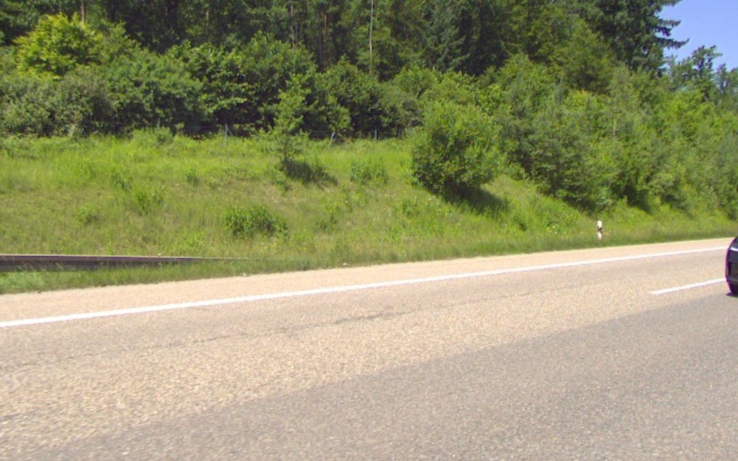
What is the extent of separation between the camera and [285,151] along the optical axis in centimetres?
3146

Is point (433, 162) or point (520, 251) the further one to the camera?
point (433, 162)

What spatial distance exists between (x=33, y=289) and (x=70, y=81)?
17.8 m

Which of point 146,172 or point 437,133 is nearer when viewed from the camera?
point 146,172

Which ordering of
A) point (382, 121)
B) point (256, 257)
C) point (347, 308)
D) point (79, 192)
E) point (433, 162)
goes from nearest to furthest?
point (347, 308)
point (256, 257)
point (79, 192)
point (433, 162)
point (382, 121)

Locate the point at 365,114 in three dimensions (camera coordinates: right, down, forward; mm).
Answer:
(-253, -6402, 41119)

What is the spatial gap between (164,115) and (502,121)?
18.7 metres

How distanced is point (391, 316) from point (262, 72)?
89.3 ft

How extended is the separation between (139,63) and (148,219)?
14.1 meters

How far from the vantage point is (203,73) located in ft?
113

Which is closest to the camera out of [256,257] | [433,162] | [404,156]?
[256,257]

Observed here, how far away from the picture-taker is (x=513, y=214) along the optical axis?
3248cm

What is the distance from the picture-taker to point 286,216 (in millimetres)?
22385

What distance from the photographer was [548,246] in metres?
25.5

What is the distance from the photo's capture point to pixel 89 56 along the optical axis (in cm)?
3018

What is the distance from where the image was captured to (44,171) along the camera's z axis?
18.6m

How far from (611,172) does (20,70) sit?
30.8 metres

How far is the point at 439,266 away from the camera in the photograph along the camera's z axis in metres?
17.6

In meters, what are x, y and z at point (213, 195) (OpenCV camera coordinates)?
(-4.75, -1.02, 21.32)

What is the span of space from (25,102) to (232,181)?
9639 millimetres

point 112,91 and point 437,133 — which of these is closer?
point 112,91

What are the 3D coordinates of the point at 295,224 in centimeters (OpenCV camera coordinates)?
(-228, -16, 2190)

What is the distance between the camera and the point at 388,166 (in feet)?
99.8
